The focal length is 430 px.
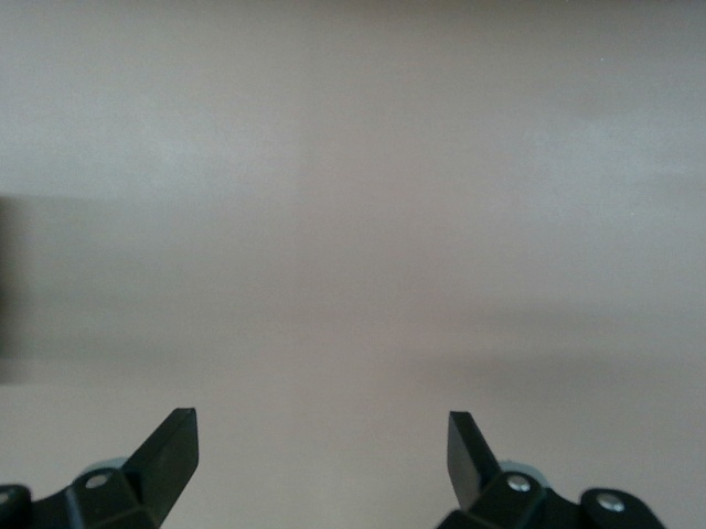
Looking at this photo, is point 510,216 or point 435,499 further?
point 435,499

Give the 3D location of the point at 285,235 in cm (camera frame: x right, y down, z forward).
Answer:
(-9.0, -3.9, 54.4)

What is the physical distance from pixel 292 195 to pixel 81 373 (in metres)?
0.37

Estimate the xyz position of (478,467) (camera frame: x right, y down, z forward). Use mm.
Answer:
(33, 55, 115)

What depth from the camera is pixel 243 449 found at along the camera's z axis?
0.58m

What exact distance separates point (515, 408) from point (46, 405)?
0.64 metres

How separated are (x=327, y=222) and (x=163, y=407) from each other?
1.097 feet

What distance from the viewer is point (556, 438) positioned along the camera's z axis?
572mm

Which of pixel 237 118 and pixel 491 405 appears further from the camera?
pixel 491 405

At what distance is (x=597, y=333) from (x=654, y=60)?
13.54 inches

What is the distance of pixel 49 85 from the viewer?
52.4 cm

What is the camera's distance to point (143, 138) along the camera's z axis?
1.741 feet

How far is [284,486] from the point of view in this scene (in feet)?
1.92

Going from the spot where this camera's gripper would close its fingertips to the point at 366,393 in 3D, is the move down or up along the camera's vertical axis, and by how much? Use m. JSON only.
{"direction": "down", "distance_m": 0.111}

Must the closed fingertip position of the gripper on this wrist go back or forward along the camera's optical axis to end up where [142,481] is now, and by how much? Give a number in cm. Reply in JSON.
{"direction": "back", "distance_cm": 5.1}

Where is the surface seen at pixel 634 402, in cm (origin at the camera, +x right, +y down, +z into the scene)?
(37.3, 18.3, 56.5)

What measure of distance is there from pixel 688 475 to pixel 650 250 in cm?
31.6

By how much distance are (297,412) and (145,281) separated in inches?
10.42

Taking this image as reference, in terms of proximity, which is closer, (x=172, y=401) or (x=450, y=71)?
(x=450, y=71)

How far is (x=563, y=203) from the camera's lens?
1.756 ft

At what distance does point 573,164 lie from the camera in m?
0.53

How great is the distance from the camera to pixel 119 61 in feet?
1.71

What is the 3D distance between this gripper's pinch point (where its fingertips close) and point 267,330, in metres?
0.41

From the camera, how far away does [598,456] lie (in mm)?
575

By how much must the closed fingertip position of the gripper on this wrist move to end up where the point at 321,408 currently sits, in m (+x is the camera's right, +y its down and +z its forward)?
(-0.035, 0.131, 0.408)
